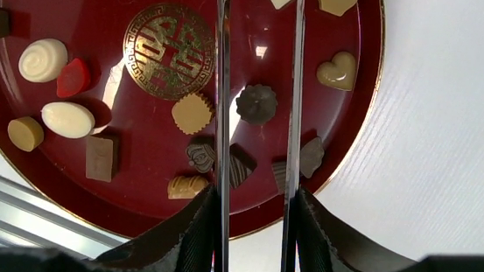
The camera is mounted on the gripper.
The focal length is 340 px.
Input: Would the gripper, opening to 10 cm, be wide enough for the gold round emblem? Write 1 for yes and 0 for no.
Output: 1
Input: Does the gold round emblem have to move left or right to be centred horizontally in the picture?
Output: right
